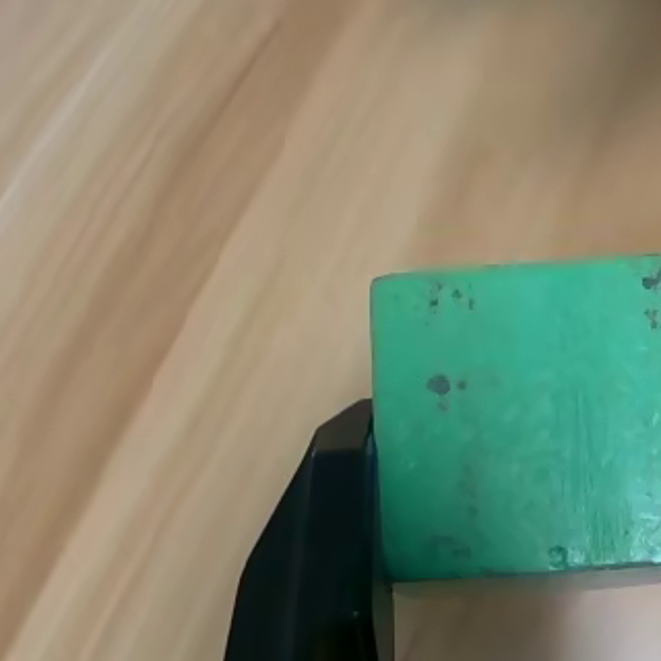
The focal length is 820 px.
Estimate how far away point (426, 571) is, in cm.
9.7
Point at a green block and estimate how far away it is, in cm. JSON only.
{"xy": [542, 414], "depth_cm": 10.0}
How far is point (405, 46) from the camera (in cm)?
29.8
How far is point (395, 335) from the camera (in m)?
0.105
